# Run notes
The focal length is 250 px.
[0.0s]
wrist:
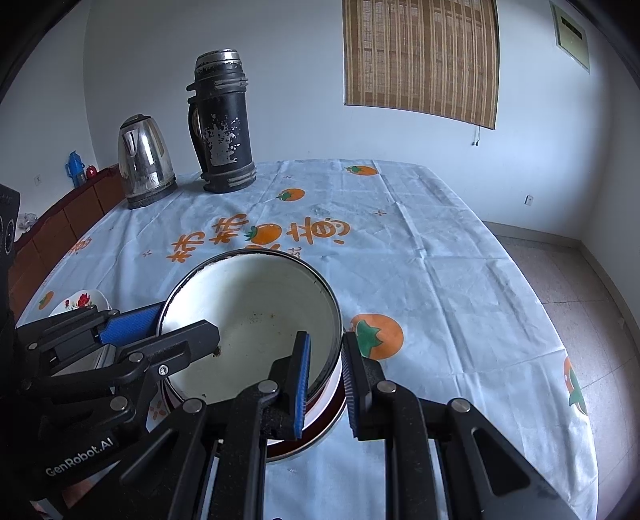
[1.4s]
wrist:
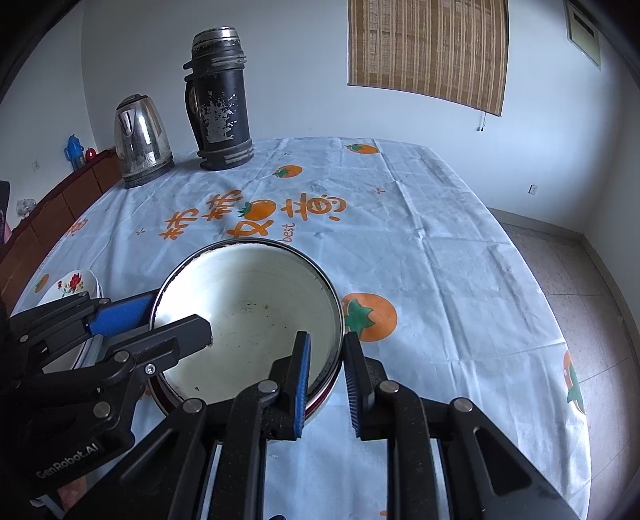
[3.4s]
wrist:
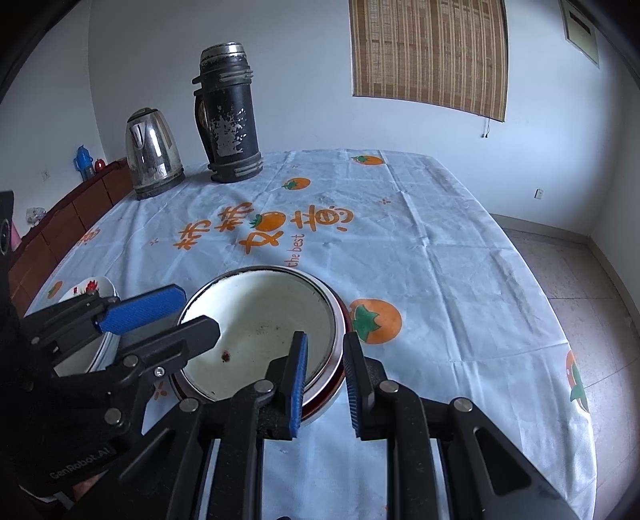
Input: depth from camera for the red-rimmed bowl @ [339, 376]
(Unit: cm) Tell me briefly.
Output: 12.6 cm.
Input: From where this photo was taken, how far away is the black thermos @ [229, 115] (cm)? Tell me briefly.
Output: 40.2 cm, roughly.
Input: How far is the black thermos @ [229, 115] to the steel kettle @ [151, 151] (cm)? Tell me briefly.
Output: Around 25.5 cm.
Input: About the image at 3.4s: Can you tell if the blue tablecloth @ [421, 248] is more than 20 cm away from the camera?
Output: yes
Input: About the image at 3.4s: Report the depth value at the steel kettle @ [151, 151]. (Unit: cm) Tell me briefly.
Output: Around 46.1 cm.
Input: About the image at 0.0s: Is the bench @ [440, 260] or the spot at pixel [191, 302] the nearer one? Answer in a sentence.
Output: I'd say the spot at pixel [191, 302].
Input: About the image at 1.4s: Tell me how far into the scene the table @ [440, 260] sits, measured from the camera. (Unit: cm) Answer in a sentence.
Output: It's 26.7 cm away.
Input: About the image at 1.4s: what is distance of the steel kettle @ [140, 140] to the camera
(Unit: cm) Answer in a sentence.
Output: I'd say 41.8 cm.
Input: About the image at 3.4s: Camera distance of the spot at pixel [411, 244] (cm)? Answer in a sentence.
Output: The spot at pixel [411, 244] sits about 30.9 cm away.
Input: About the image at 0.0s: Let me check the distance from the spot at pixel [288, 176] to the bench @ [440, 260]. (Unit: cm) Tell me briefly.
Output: Around 40.7 cm.
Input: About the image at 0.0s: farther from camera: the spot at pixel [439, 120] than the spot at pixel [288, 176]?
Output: yes
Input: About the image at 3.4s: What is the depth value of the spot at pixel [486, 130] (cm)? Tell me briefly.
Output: Somewhere near 129.2 cm.
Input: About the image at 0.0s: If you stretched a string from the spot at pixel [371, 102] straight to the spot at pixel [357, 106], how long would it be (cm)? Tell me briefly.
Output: About 10.5 cm.
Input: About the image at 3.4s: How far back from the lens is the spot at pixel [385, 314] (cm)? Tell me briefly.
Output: Close to 22.9 cm.
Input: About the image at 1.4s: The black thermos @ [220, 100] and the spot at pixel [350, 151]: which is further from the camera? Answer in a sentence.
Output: The spot at pixel [350, 151] is further away.
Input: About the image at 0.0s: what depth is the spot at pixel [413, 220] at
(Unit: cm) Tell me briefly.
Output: Somewhere near 38.6 cm.
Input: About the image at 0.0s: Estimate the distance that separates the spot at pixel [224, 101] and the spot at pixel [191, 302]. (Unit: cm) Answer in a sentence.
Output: It comes to 44.6 cm.
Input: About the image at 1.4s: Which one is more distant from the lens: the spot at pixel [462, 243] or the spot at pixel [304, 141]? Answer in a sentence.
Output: The spot at pixel [304, 141] is more distant.
